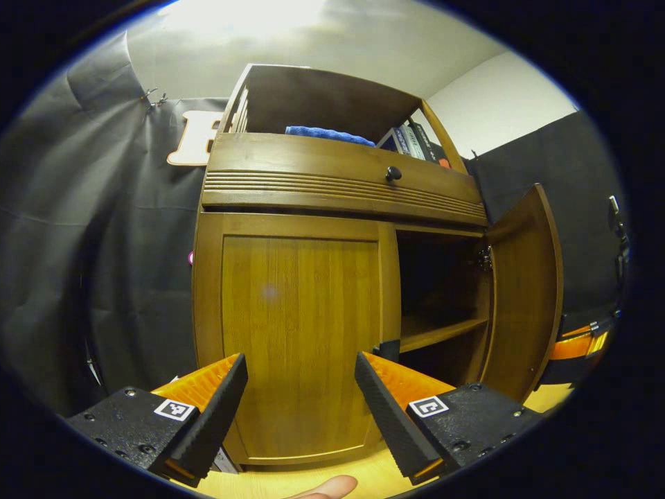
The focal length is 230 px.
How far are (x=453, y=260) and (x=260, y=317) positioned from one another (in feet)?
1.516

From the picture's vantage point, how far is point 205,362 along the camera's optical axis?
0.614ft

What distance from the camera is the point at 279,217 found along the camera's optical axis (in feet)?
0.833

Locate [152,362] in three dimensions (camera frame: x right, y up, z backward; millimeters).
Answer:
(-501, -376, -398)

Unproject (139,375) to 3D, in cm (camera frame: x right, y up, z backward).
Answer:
(-53.0, -42.0, -34.3)

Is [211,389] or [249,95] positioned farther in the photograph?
[249,95]

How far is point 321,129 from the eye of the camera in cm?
34.6

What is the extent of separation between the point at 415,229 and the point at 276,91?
0.573 m

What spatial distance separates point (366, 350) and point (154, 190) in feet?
2.341

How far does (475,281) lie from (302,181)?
42.6 cm

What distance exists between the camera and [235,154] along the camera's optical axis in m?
0.253

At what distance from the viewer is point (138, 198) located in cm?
45.5

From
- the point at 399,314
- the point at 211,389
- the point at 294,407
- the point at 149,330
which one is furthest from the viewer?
the point at 149,330

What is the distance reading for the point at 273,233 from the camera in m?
0.248

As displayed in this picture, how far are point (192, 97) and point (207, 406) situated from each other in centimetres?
111.2

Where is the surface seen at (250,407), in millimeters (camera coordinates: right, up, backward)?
(-92, -225, -195)

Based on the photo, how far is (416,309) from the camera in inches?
23.71

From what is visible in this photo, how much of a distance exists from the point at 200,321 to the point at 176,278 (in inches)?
16.20

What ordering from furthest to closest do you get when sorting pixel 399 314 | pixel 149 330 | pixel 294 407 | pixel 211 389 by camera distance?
pixel 149 330, pixel 399 314, pixel 294 407, pixel 211 389

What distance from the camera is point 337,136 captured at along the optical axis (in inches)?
13.64

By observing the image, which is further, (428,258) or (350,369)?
(428,258)

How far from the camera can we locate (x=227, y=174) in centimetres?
24.3

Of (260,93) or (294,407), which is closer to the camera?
(294,407)
